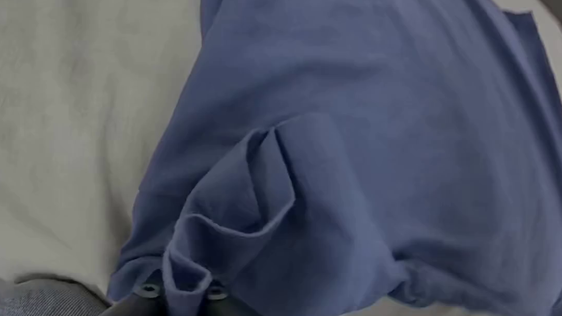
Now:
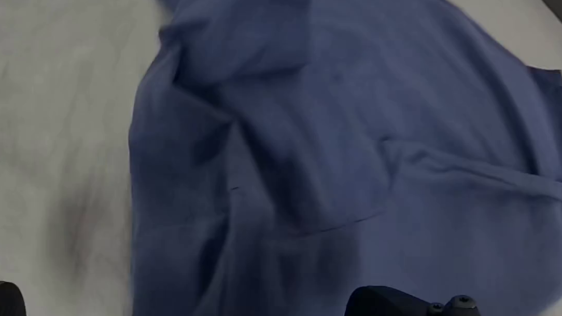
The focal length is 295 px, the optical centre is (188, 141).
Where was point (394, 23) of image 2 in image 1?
out of view
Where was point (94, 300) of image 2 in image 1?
out of view
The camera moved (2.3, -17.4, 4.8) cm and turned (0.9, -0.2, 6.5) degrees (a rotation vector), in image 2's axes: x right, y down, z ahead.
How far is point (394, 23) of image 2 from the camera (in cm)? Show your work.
In image 1: out of view, so can't triangulate
Estimated depth ~ 22.7 cm
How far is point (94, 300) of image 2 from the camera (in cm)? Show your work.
In image 1: out of view, so can't triangulate
Estimated depth ~ 13.1 cm
